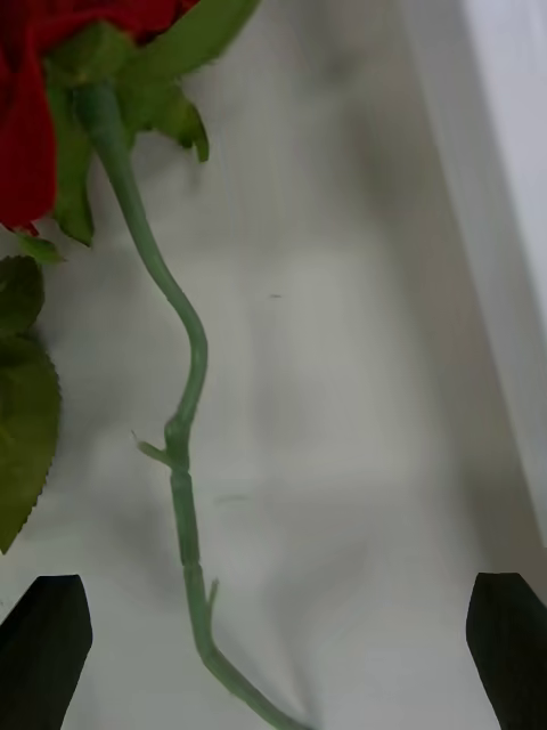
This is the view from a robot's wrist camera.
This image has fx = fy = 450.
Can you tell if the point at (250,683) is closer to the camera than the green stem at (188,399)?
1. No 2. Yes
1

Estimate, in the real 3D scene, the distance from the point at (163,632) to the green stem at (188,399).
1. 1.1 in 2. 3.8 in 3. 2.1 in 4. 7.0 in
2

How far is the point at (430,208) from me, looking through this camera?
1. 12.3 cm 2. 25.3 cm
1

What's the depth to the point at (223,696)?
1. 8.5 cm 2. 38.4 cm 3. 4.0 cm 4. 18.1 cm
4

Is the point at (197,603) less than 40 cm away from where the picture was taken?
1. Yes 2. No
1

